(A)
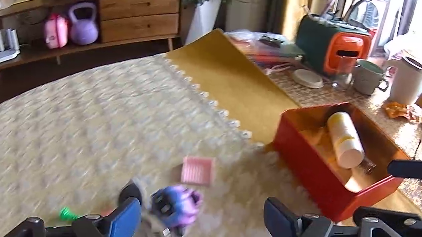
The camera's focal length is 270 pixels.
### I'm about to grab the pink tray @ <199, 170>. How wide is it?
4.7 cm

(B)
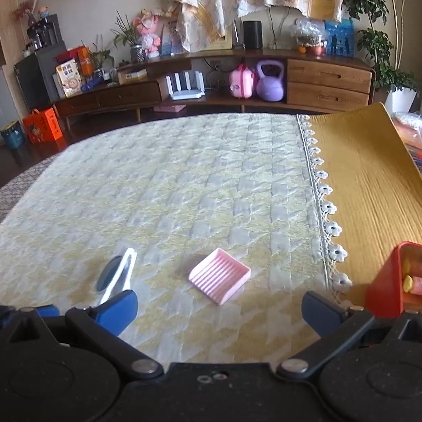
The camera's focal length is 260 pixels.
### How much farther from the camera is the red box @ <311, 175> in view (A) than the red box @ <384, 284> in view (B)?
19.1 cm

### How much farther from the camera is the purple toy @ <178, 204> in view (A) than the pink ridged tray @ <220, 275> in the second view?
5.7 cm

